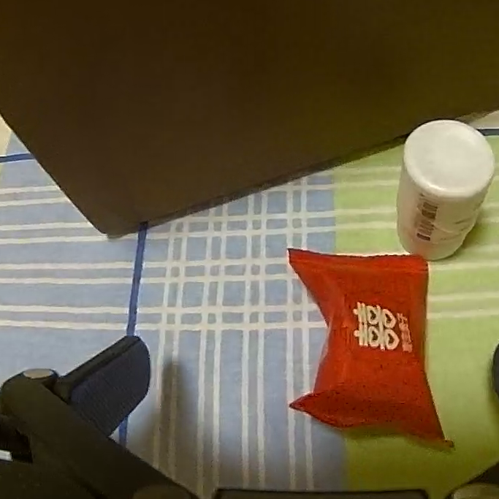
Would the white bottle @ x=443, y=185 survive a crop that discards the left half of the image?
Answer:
yes
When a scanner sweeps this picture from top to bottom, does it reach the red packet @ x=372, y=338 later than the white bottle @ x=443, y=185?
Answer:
yes
